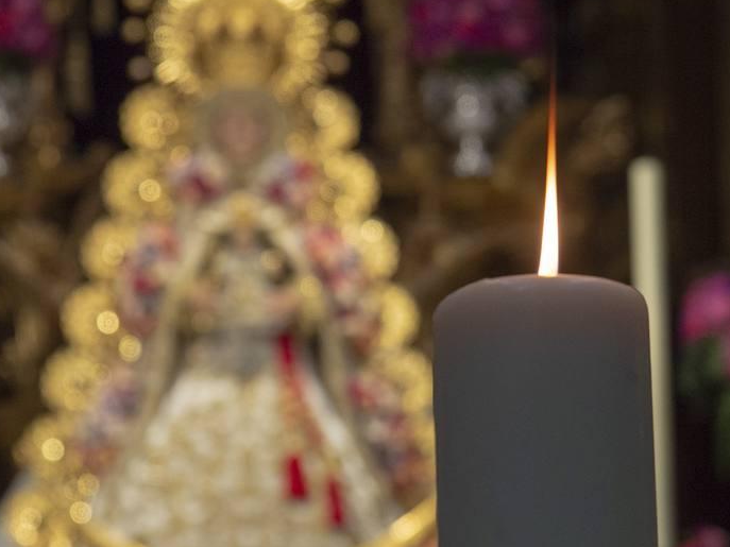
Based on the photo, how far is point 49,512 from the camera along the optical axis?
6.09 meters

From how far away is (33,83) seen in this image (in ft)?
24.9

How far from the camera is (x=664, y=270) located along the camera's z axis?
5877mm

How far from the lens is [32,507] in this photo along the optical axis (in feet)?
20.1

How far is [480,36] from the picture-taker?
742cm

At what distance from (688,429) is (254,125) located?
45.5 inches

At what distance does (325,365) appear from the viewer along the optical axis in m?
6.50

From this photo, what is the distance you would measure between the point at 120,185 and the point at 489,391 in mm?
5652

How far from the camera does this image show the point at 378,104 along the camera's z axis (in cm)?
795

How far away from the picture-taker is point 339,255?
6.54 m

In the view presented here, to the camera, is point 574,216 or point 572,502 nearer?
point 572,502

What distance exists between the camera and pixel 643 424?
1214mm

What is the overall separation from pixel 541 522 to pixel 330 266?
17.6 ft

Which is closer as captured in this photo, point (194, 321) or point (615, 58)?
point (194, 321)

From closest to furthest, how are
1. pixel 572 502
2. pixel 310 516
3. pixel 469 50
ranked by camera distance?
pixel 572 502 < pixel 310 516 < pixel 469 50

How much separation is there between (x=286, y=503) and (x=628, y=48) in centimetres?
234

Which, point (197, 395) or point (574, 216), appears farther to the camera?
point (574, 216)

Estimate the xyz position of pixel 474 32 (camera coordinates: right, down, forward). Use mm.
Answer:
(181, -398, 7399)

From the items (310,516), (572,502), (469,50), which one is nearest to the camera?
(572,502)

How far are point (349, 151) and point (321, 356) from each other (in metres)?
1.14

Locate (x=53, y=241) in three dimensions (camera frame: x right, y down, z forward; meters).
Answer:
(-0.52, -0.05, 7.56)

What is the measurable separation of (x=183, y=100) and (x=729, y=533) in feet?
4.13

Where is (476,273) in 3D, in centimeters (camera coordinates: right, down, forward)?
(20, 0, 795)
